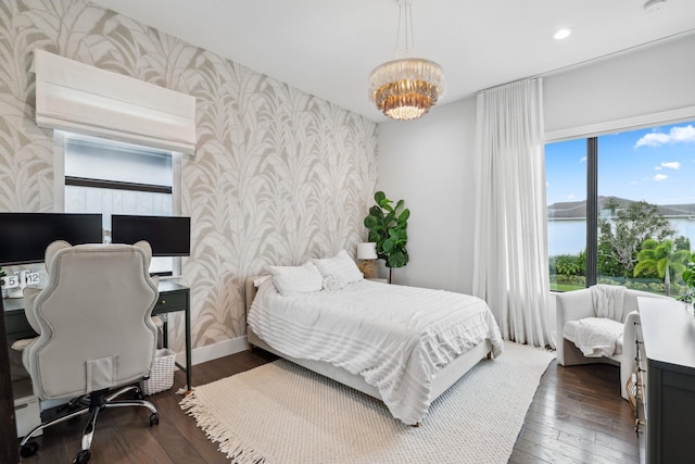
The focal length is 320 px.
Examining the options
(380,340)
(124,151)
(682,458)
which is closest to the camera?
(682,458)

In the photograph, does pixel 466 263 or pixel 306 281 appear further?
pixel 466 263

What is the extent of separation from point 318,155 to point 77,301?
303 centimetres

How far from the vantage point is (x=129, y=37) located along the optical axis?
2.63 m

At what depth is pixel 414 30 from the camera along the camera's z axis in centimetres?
276

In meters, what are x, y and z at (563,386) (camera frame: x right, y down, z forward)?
(1.78, 1.27, 2.63)

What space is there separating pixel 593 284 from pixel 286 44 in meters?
4.02

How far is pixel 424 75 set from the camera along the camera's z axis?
2324mm

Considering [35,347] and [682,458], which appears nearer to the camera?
[682,458]

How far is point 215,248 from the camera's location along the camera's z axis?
10.4 ft

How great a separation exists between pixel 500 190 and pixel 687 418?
307cm

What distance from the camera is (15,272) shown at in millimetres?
2129

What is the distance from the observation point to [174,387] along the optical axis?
262cm

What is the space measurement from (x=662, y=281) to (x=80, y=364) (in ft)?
15.6

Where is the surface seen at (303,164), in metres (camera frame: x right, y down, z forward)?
(-0.55, -0.85, 4.00)

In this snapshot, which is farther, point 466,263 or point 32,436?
point 466,263

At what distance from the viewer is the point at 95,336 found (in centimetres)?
179

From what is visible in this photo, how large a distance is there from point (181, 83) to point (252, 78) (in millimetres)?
771

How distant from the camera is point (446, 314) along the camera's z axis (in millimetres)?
2557

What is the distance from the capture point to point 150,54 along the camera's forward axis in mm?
2754

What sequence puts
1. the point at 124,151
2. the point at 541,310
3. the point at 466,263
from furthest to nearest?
the point at 466,263, the point at 541,310, the point at 124,151

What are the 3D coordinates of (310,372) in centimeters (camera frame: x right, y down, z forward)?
(-34, 128, 290)

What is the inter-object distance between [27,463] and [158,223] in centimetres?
159
